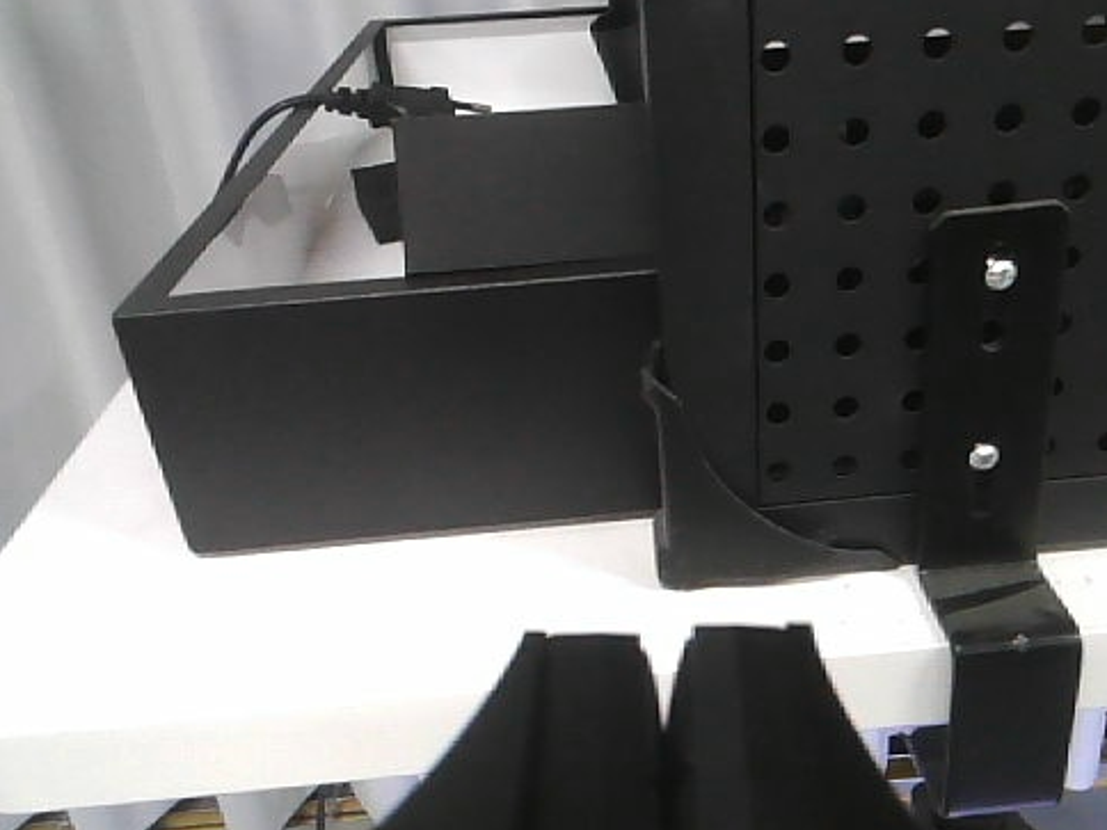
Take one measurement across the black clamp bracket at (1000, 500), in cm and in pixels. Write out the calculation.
True size ≈ 14.8 cm
Opposite edges: (994, 813), (1007, 208)
Size in pixels = √((1007 − 994)² + (813 − 208)²) = 605 px
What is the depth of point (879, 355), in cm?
25.7
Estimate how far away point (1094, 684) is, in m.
0.274
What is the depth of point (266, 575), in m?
0.304
